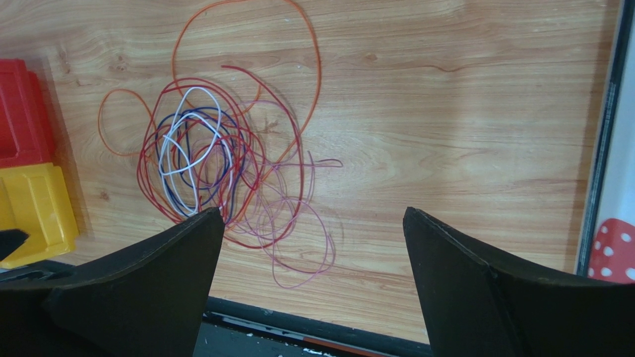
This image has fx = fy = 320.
For a person standing where the camera is and facing the same way, which hand, right or left, is farther from the red square plastic bin located at [27, 148]?
right
Which side edge of the image, right or left, would the glossy yellow bin located at [36, 211] reach first if pushed sideways along the shortest route out?
left
